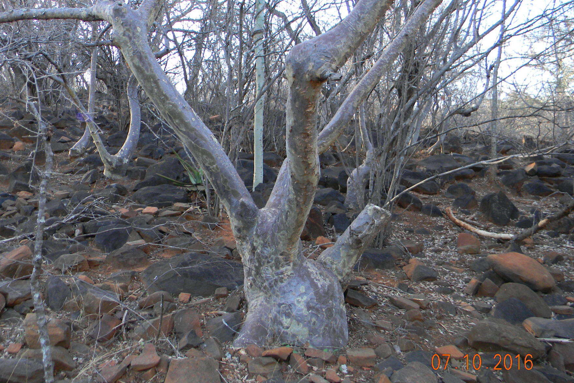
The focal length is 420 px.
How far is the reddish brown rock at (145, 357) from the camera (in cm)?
208.0
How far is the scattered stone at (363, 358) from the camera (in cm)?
223.8
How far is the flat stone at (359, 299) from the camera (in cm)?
288.5
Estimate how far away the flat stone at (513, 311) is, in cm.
275.7
